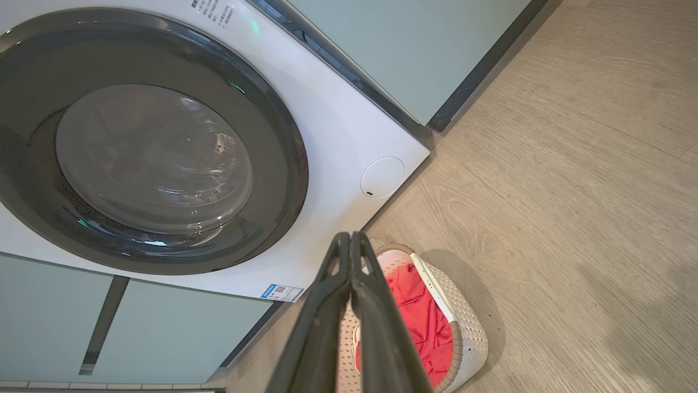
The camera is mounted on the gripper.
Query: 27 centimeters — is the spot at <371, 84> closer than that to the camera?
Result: No.
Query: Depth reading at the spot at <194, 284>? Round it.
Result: 65 centimeters.
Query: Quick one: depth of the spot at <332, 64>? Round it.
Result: 46 centimeters.
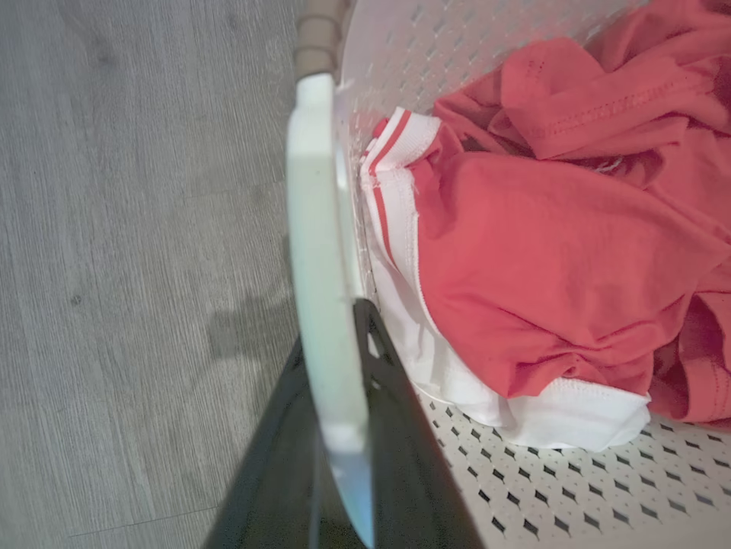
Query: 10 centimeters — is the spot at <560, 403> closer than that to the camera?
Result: No.
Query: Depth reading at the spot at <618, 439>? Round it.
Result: 19 centimeters.
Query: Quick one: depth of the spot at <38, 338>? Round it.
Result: 36 centimeters.
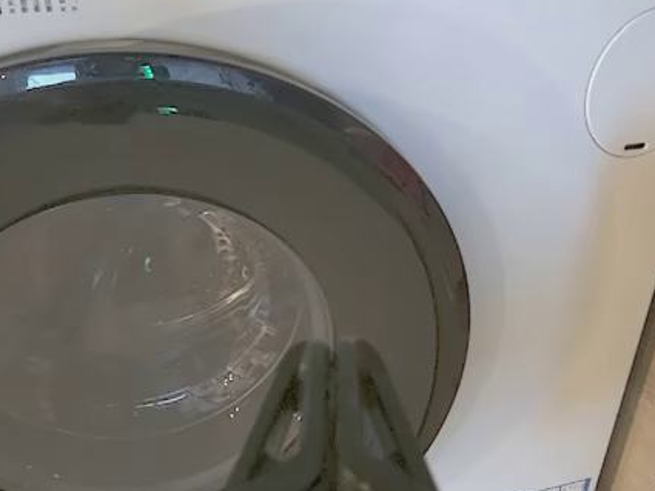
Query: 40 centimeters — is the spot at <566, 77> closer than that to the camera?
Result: No.
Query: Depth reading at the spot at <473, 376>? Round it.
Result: 65 centimeters.
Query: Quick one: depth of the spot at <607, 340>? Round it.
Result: 68 centimeters.
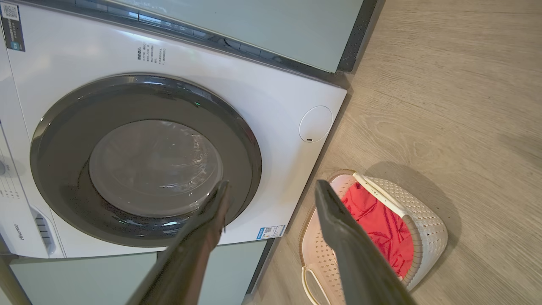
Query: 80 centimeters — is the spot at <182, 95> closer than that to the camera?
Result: Yes.
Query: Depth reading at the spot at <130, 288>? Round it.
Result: 69 centimeters.
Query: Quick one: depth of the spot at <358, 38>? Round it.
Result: 53 centimeters.
